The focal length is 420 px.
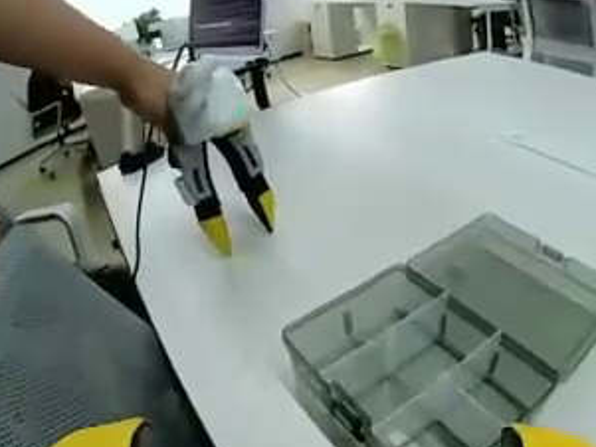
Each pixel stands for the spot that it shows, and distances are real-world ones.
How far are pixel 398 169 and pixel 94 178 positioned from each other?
2794 mm

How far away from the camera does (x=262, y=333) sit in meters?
0.354

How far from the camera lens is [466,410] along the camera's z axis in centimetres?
25.3

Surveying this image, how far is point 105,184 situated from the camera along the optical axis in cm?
70.7

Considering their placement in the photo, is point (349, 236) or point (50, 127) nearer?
point (349, 236)

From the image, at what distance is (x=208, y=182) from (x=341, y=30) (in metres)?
4.754

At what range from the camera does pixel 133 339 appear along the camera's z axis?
351 mm

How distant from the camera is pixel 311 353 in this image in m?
0.310

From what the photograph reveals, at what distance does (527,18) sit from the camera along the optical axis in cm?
190.2

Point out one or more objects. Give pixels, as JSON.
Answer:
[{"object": "grey mesh chair", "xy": [42, 357]}, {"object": "clear compartment box", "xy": [418, 378]}]

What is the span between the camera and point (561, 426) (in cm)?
22.3

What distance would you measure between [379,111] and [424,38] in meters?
3.454

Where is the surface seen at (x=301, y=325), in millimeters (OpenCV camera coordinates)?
(3, 73, 295)

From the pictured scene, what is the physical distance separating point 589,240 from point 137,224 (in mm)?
538

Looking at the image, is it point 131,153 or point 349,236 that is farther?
point 131,153

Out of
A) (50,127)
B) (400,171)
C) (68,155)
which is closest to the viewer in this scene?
(400,171)

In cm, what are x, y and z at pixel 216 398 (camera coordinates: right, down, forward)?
(-6.4, 13.7, 30.3)

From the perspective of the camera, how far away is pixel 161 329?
0.378 m
